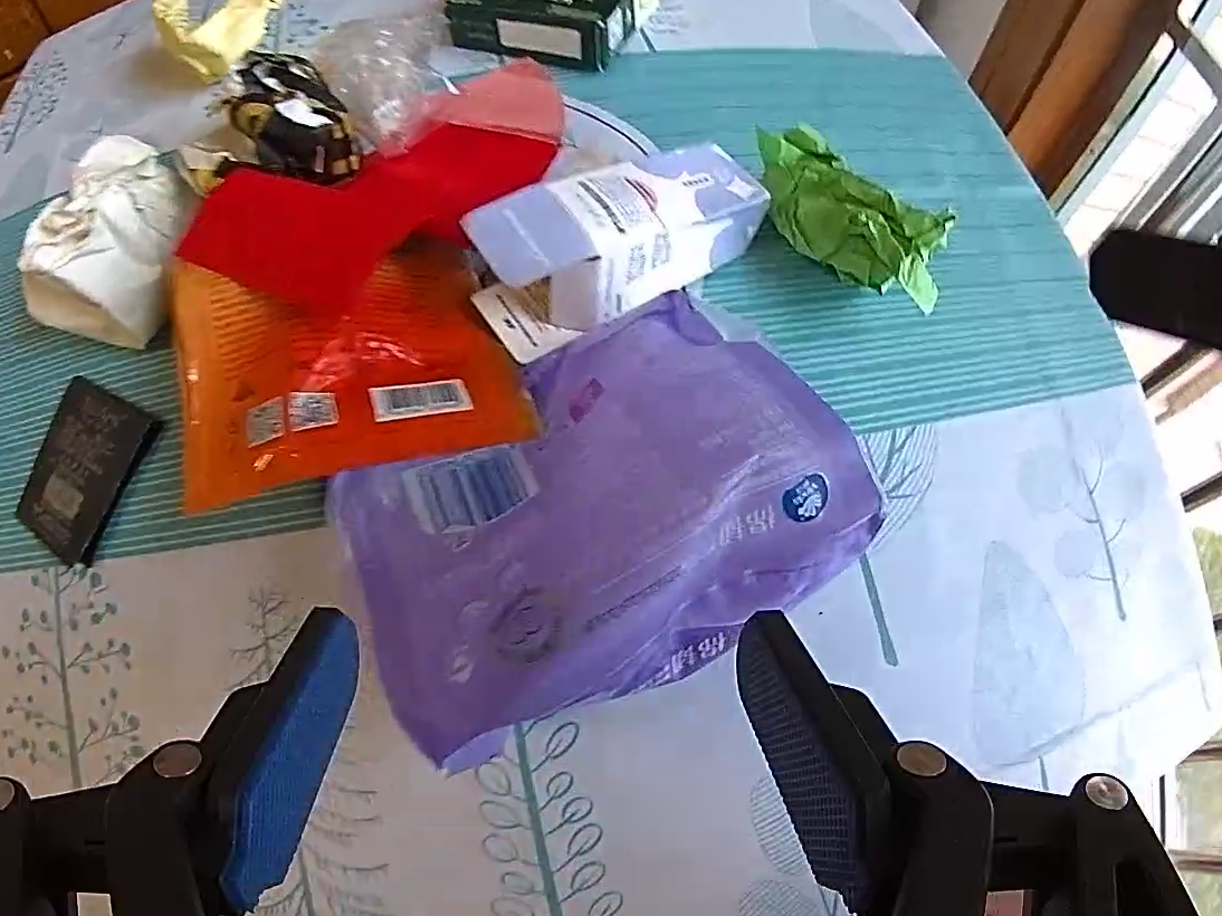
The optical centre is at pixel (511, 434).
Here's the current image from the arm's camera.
What are the coordinates, in m, of the black packet in a camera-centered frame with axes x right, y down, z forward?

(-0.193, 0.014, 0.244)

